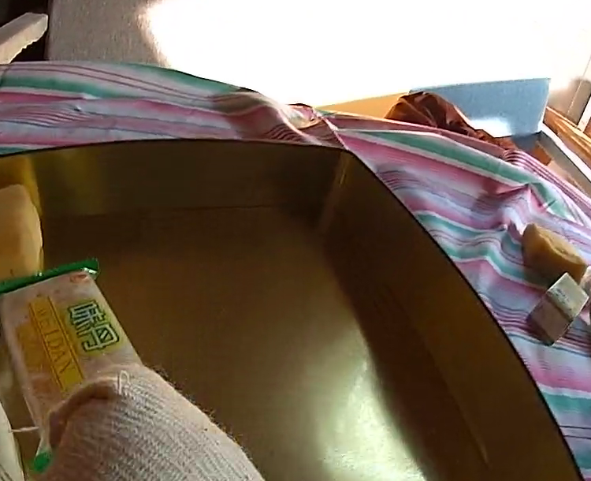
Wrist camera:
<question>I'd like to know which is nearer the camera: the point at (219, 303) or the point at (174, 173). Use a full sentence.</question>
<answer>Weighing the point at (219, 303) against the point at (174, 173) for camera distance, the nearer is the point at (219, 303).</answer>
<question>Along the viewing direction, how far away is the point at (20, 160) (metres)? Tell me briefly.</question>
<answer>The point at (20, 160) sits 0.249 metres from the camera.</answer>
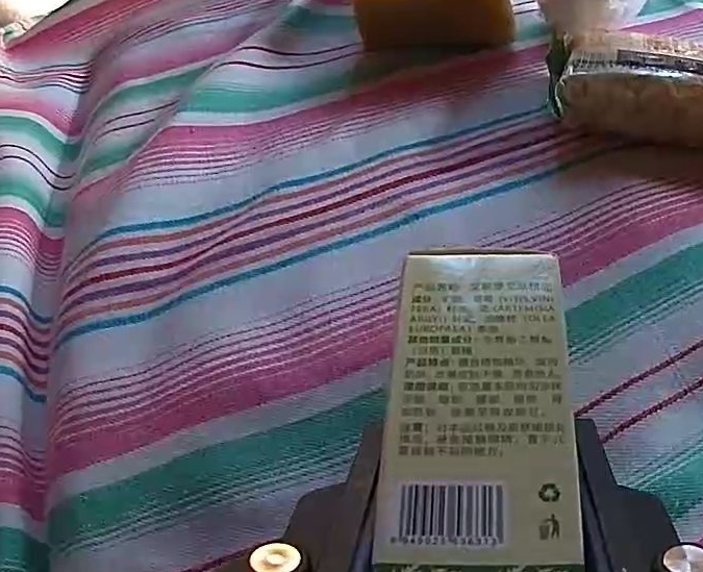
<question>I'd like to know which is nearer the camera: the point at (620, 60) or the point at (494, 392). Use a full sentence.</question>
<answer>Weighing the point at (620, 60) against the point at (494, 392) for camera distance, the nearer is the point at (494, 392).</answer>
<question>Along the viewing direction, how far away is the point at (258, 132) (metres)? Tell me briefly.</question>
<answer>The point at (258, 132) sits 0.213 metres from the camera.</answer>
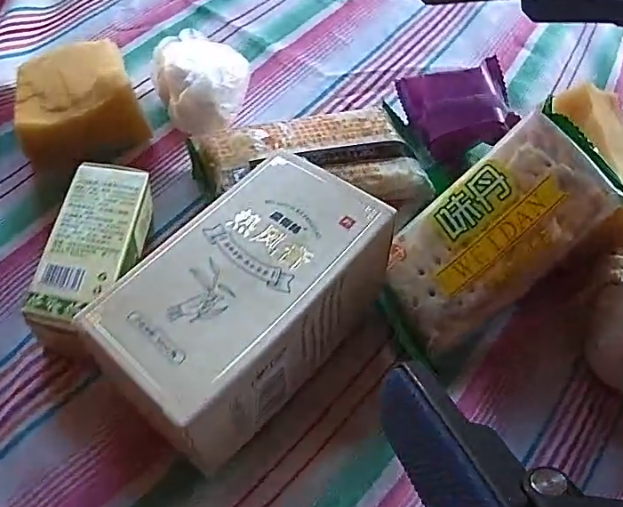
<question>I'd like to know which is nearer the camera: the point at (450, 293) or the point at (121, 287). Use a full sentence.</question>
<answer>Weighing the point at (450, 293) against the point at (121, 287) for camera distance, the nearer is the point at (121, 287).</answer>
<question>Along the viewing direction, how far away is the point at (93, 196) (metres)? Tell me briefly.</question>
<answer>The point at (93, 196) sits 0.197 metres from the camera.</answer>
